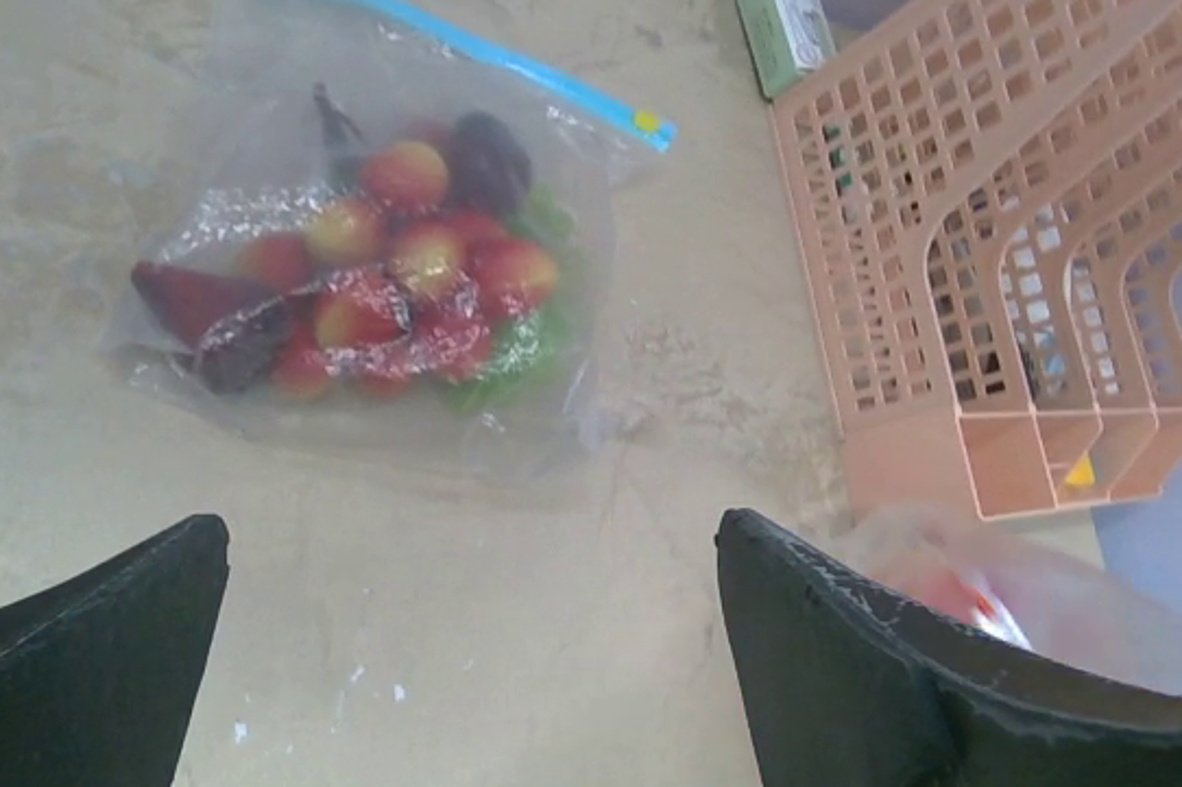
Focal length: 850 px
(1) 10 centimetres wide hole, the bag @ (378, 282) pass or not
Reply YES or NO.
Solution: NO
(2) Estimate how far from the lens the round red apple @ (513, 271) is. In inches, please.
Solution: About 14.3 inches
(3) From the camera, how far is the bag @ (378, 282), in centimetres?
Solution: About 35.3 centimetres
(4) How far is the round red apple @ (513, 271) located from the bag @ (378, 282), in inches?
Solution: About 2.3 inches
